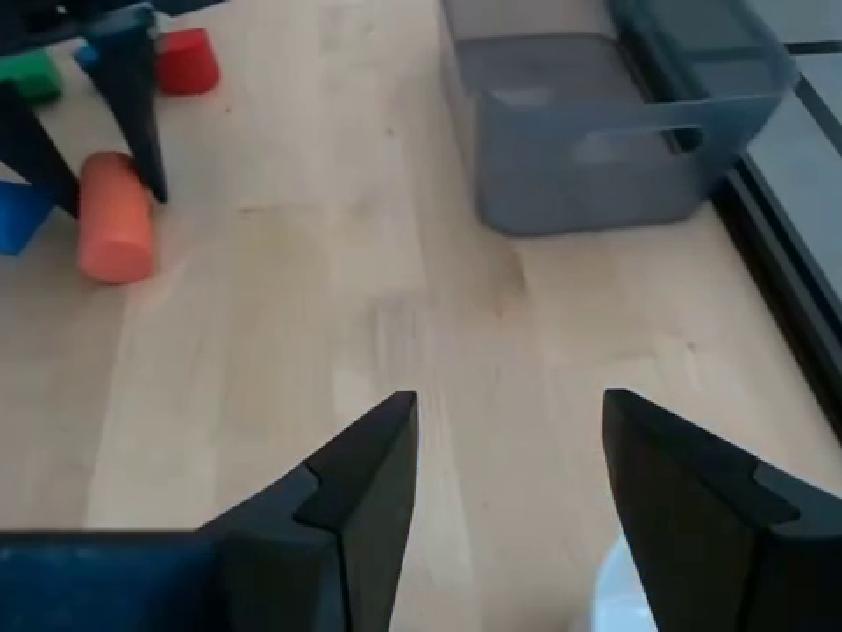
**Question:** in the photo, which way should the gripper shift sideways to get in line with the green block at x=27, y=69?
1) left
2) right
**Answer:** 1

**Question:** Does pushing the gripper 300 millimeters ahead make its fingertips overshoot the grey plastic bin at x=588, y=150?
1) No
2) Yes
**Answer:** 2

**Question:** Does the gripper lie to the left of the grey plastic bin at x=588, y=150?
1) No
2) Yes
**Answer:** 2

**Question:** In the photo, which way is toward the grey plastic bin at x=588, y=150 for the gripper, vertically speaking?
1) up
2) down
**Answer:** 1

